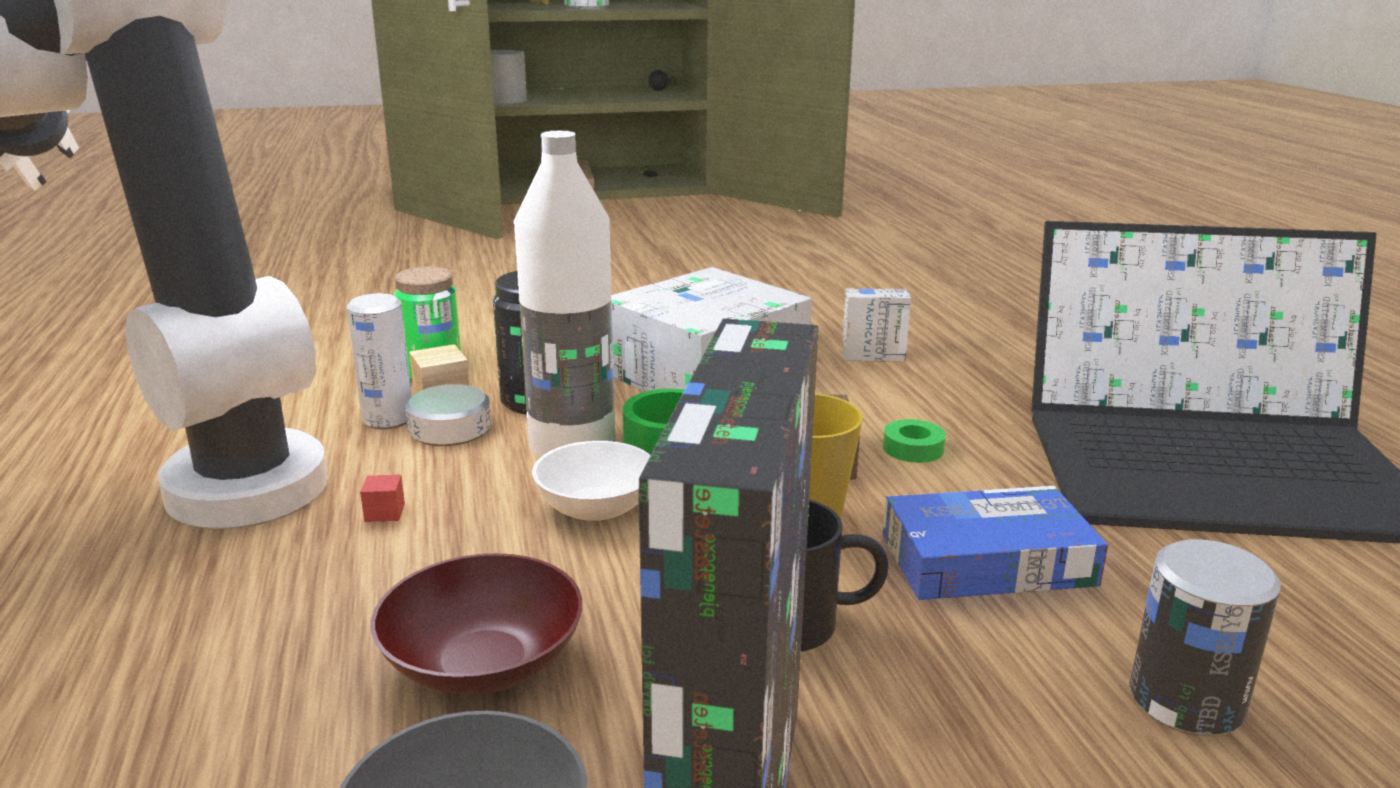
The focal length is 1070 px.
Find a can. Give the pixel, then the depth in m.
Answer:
(1203, 636), 0.673 m

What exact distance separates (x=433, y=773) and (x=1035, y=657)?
428 millimetres

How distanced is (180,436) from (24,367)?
32.1 centimetres

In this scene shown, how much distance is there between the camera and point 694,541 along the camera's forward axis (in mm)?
446

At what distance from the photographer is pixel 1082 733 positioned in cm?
70.6

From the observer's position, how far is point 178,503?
0.928 m

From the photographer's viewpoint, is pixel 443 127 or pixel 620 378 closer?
pixel 620 378

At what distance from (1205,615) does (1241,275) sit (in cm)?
57.0

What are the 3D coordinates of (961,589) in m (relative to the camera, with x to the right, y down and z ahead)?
(0.206, 0.154, 0.844)

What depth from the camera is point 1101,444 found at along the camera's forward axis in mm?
1069

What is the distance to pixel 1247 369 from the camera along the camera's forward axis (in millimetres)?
1117

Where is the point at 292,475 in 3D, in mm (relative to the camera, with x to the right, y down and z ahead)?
(-362, 72, 951)

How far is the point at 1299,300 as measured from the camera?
1.106 m

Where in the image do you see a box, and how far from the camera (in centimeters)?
(992, 542), 84.7 centimeters

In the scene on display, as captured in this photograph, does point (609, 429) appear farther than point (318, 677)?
Yes

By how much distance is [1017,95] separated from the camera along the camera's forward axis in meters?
3.321

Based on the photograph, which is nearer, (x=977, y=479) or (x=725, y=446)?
(x=725, y=446)

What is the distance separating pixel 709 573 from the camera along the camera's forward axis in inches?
17.76

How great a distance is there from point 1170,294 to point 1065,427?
18.0 centimetres
